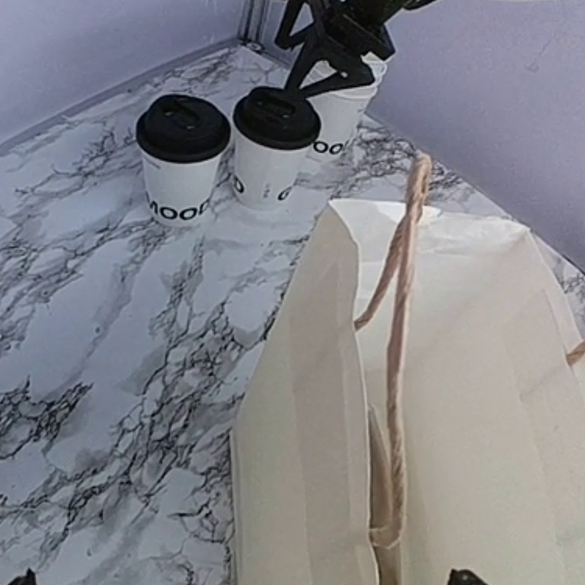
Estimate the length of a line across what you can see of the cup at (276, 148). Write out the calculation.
Actual size ≈ 7.2 cm
Endpoints: (236, 148), (308, 149)
Apparent size = sqrt((308 - 236)^2 + (149 - 148)^2) = 72 px
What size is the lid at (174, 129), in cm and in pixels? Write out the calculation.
Actual size ≈ 8.7 cm
Endpoints: (136, 129), (230, 129)
Apparent size = 230 - 136 = 94 px
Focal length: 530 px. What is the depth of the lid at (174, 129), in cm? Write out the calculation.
Distance = focal length * actual size / apparent size = 530 * 8.7 / 94 = 49.1 cm
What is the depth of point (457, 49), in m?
0.62
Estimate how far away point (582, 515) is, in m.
0.19
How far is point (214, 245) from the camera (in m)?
0.54
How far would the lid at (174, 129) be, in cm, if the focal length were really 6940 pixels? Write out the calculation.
Distance = focal length * actual size / apparent size = 6940 * 8.7 / 94 = 642.3 cm
